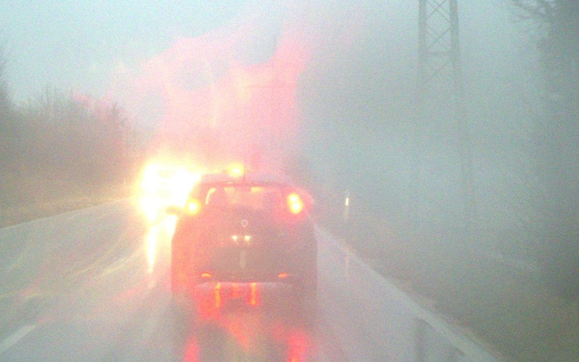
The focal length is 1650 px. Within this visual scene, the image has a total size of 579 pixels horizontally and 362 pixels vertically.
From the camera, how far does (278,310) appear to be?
17.5 meters

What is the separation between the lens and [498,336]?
49.6 feet

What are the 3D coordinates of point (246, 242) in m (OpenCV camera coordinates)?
(-0.46, 0.65, 17.56)

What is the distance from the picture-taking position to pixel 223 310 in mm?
17544

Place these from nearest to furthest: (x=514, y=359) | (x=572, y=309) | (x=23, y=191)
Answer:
1. (x=514, y=359)
2. (x=572, y=309)
3. (x=23, y=191)

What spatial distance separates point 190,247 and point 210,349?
1093 millimetres

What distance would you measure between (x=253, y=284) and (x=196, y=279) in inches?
23.9

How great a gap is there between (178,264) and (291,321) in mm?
1354

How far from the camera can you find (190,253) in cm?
1754

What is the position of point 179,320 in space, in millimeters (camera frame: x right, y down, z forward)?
(-1177, 1487, 17604)

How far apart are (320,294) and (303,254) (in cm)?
46

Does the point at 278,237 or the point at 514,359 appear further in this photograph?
the point at 278,237

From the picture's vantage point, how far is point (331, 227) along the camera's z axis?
58.1 feet

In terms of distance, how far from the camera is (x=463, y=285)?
21194 mm

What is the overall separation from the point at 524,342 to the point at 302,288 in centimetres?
392

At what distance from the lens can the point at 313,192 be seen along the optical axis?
17798 mm

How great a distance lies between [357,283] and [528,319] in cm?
213

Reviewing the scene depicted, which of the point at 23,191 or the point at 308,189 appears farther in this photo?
the point at 23,191

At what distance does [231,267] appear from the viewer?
1758cm

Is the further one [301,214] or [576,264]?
[576,264]

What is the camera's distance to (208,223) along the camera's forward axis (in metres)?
17.6

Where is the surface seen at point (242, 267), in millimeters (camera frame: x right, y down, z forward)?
(-499, 918, 17547)

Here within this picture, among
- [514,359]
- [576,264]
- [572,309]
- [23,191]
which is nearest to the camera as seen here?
[514,359]
